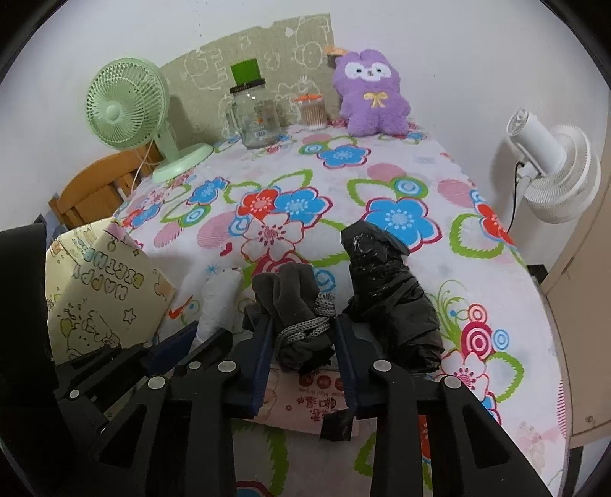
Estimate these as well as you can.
Q: How far is the black bag roll near (386,290) from where the picture was taken? No need to be exact.
A: 136 millimeters.
Q: Estimate the distance between the camera and the wipes pack near (305,398). No need to be exact.
A: 120 millimeters.
Q: distance camera point (221,144)
No need to be exact.
A: 521 millimeters.
Q: is point (245,231) further away than 400 millimeters from cam
A: Nope.
